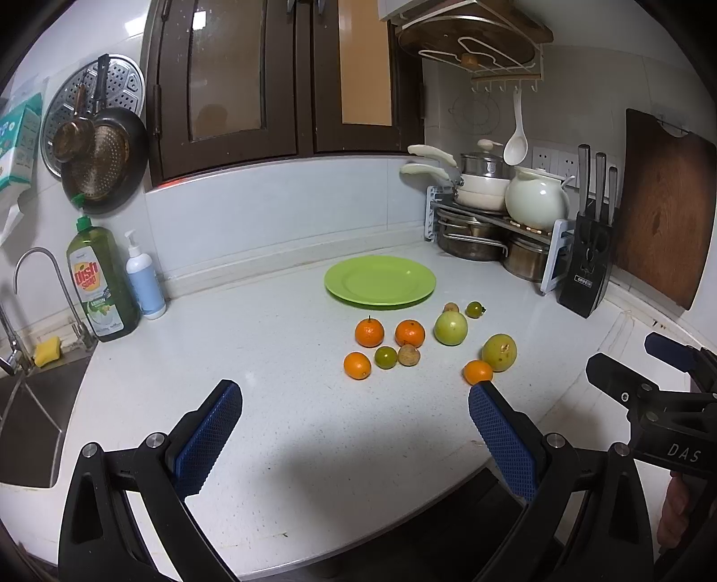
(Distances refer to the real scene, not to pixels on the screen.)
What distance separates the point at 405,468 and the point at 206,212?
22.73 inches

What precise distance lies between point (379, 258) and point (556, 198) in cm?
42.3

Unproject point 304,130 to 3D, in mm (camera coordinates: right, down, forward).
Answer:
(-124, -427, 571)

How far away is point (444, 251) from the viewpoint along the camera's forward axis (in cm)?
71.2

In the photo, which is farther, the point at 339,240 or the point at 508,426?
the point at 339,240

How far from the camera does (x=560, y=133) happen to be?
0.459m

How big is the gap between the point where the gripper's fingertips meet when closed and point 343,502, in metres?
0.155

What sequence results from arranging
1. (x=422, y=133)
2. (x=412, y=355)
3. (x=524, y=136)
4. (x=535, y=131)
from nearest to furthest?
(x=412, y=355)
(x=524, y=136)
(x=535, y=131)
(x=422, y=133)

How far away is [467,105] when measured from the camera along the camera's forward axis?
1.915ft

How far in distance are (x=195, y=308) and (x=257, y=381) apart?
26.9cm

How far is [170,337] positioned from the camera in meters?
0.406

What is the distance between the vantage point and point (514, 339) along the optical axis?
38.5cm

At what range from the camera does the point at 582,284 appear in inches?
16.25

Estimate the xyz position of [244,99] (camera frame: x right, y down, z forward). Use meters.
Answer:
(-0.262, -0.485, 0.479)

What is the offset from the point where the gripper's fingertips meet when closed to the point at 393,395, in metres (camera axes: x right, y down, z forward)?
(0.045, 0.072, 0.177)

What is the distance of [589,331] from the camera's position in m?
0.382

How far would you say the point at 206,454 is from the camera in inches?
2.80

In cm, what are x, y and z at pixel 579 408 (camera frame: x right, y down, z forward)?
(28.8, 13.4, 24.8)

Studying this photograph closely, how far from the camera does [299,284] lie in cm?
56.4

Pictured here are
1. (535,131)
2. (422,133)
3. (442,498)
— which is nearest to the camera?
(442,498)

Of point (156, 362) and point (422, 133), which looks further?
point (422, 133)

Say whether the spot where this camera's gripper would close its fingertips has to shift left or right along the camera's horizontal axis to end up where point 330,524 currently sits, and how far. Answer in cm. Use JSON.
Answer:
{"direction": "left", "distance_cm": 2.1}

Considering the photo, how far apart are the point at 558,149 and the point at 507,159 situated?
0.167 meters

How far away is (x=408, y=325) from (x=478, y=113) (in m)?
0.658

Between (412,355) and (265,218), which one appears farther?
(265,218)

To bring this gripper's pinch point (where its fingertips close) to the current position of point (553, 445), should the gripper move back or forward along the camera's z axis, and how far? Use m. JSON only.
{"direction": "back", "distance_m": 0.071}

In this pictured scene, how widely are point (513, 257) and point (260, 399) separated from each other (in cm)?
60.6
